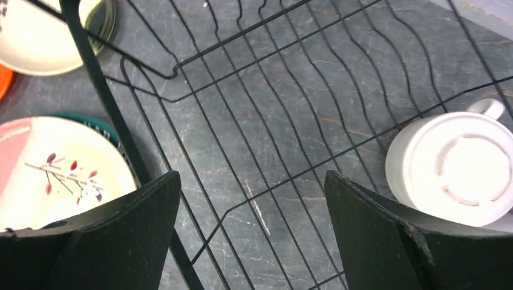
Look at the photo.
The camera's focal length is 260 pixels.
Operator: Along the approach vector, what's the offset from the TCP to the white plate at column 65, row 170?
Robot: 0.079 m
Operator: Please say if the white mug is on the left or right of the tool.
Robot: right
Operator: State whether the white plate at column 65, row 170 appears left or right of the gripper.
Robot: left
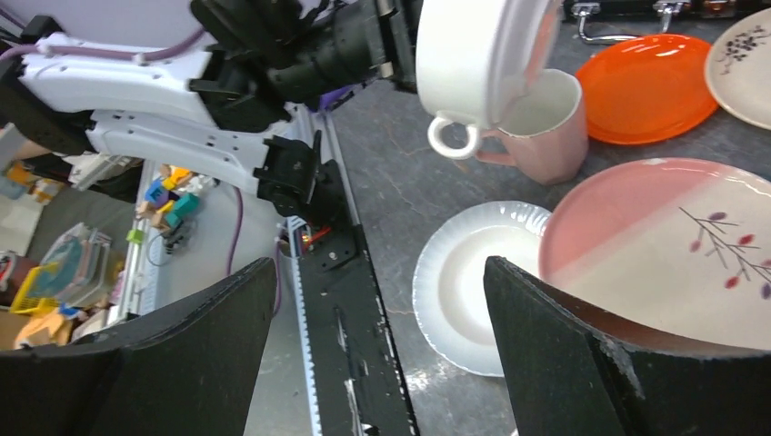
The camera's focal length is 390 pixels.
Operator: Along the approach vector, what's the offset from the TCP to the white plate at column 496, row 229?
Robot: 0.184 m
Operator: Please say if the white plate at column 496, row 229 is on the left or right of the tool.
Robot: right
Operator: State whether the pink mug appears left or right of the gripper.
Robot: right
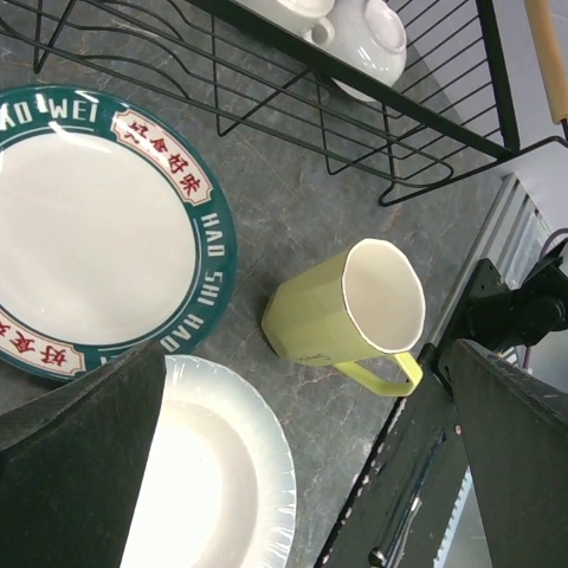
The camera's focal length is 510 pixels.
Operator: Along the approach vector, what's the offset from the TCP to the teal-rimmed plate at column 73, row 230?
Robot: 0.161 m
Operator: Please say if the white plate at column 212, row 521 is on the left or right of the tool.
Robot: left
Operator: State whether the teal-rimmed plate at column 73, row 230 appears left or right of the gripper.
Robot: left
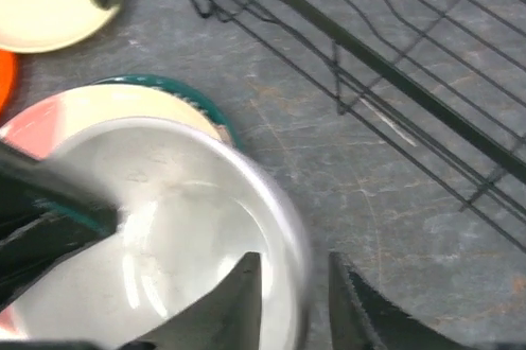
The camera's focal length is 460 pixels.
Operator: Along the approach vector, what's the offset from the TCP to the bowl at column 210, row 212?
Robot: 0.032 m
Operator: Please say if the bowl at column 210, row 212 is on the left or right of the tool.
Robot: left
